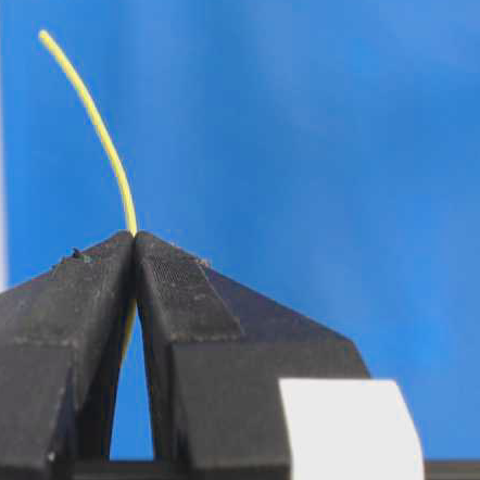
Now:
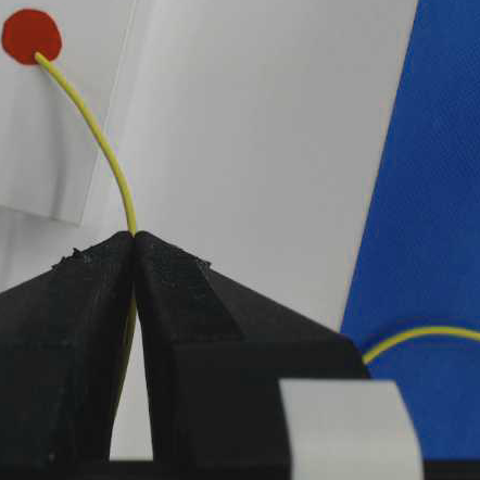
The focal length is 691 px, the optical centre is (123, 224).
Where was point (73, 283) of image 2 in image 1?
on the gripper
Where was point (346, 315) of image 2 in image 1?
hidden
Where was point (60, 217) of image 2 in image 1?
out of view
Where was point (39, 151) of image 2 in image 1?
out of view
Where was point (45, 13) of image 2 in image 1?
out of view
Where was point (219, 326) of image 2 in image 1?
on the gripper
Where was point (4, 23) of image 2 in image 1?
out of view
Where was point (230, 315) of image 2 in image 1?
on the gripper
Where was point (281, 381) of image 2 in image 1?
on the gripper
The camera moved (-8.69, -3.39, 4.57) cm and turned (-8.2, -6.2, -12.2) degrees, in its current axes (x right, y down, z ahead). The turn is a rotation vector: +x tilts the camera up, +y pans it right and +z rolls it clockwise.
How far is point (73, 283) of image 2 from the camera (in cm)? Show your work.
Match in image 1: it moves with the camera, so can't triangulate
Estimated depth ≈ 10.8 cm
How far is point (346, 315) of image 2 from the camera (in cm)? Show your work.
Match in image 1: hidden, so can't triangulate
Estimated depth ≈ 23.2 cm
